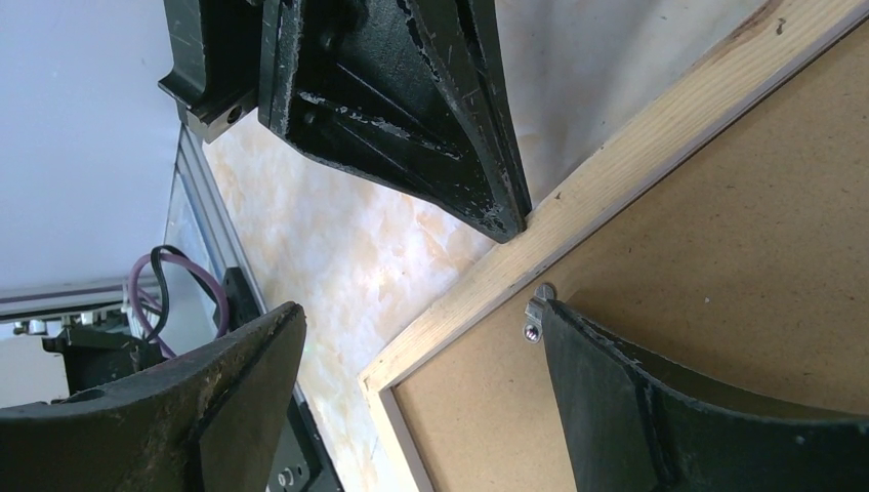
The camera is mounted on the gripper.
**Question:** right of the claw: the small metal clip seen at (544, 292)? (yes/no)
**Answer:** Yes.

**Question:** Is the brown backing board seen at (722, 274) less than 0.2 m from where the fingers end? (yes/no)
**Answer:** Yes.

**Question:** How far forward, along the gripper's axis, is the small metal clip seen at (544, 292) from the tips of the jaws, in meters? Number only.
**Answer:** 0.006

